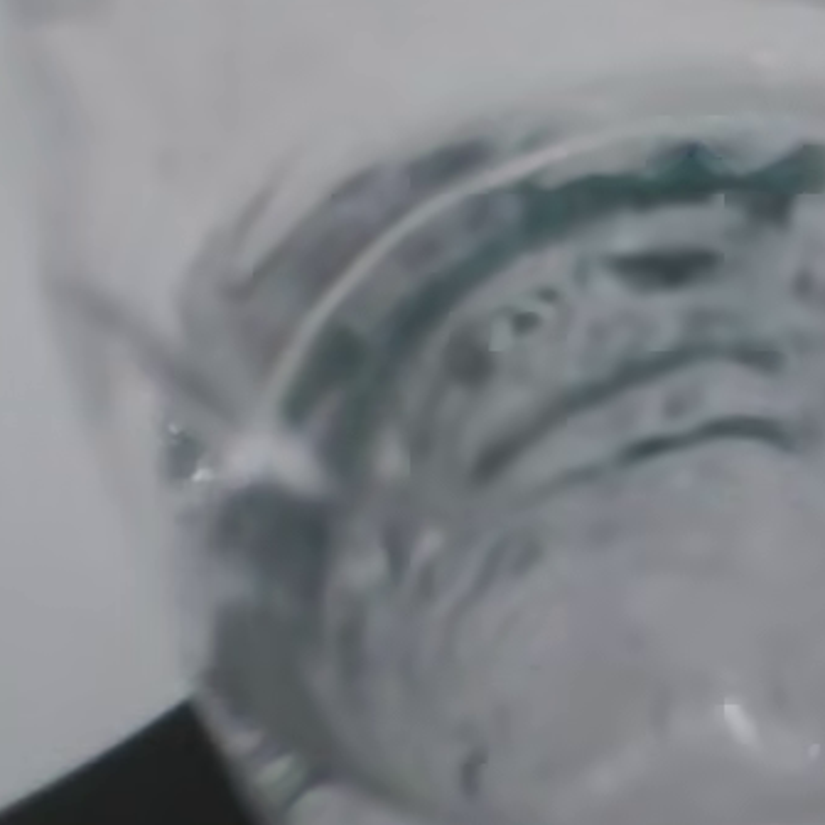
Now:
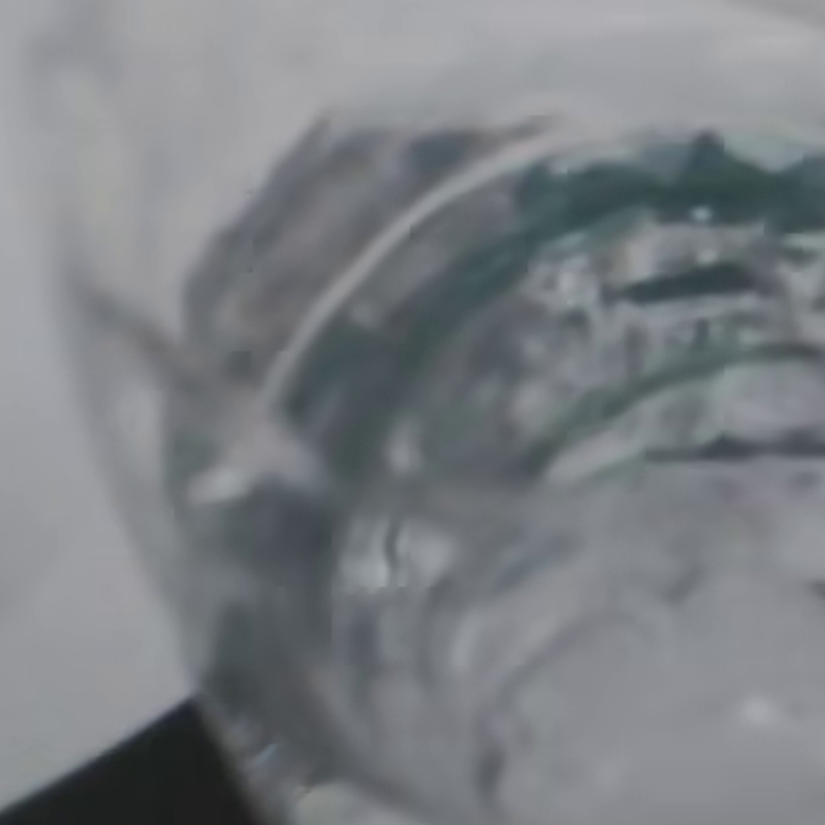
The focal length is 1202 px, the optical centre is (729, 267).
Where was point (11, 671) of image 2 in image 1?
out of view
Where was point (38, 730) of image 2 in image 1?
out of view
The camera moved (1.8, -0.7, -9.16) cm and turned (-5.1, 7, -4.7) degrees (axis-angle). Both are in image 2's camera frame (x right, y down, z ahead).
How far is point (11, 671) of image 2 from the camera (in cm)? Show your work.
Match in image 1: out of view, so can't triangulate
Depth ~ 24.3 cm
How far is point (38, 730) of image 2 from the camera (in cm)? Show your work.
Match in image 1: out of view, so can't triangulate
Depth ~ 23.5 cm
